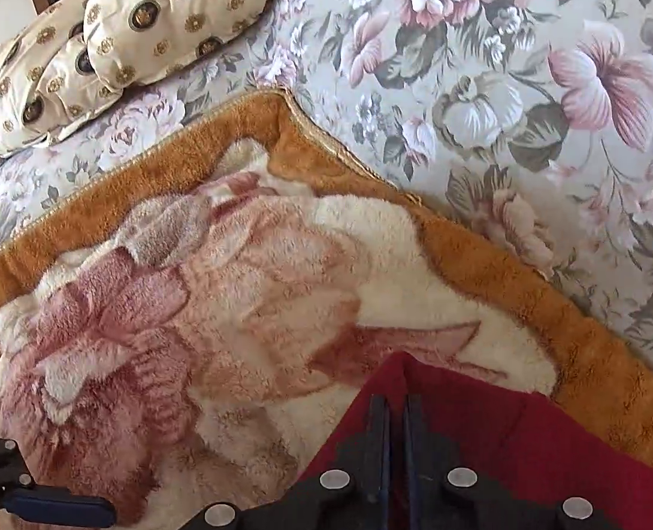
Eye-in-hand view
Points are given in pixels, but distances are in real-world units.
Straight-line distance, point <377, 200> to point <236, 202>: 12 centimeters.
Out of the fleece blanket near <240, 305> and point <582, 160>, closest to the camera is point <582, 160>.
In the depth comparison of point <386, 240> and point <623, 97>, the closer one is point <623, 97>.
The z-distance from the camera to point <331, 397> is 17 centimeters.
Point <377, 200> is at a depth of 24 centimeters.
